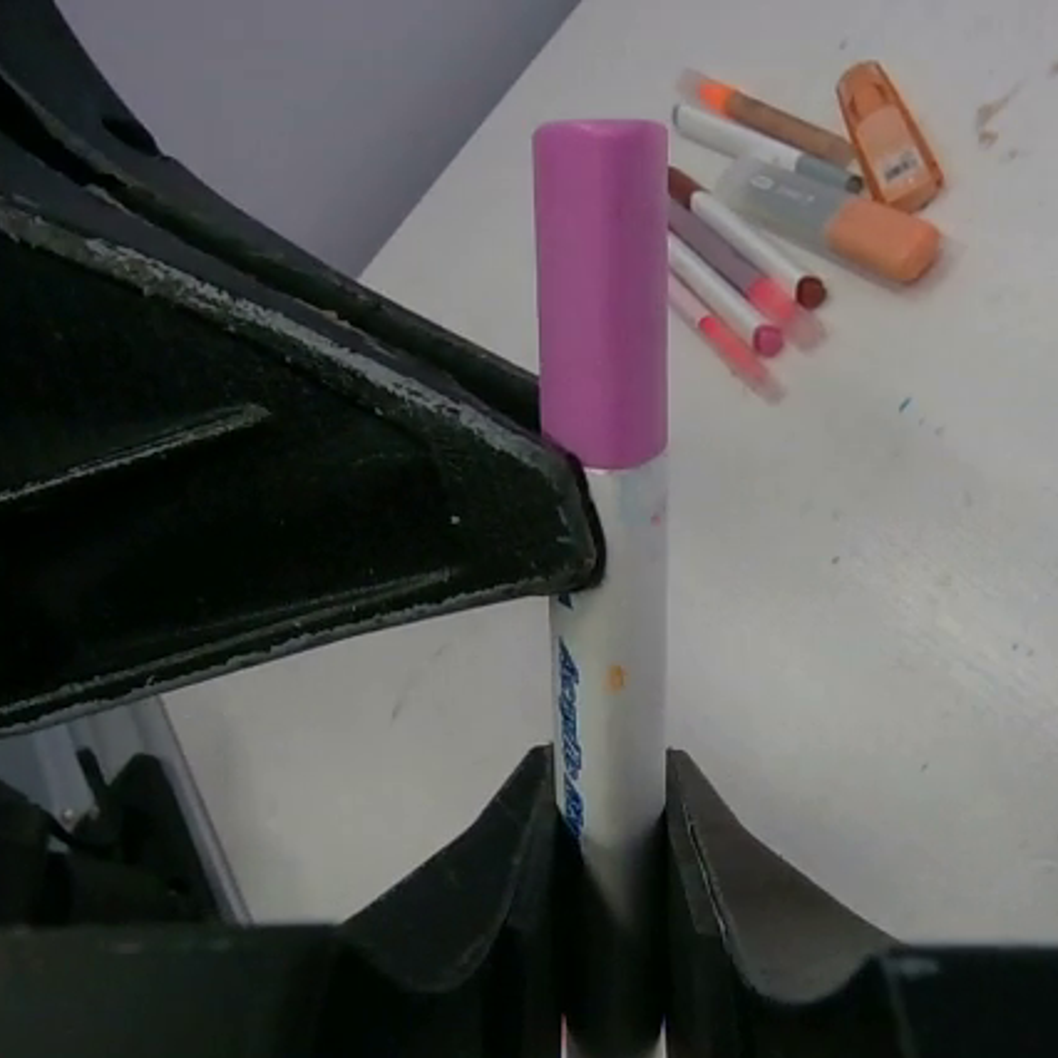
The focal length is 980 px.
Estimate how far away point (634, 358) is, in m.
0.09
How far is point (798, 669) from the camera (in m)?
0.34
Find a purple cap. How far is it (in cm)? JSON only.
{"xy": [597, 167], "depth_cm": 8.0}
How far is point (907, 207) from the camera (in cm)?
37.9
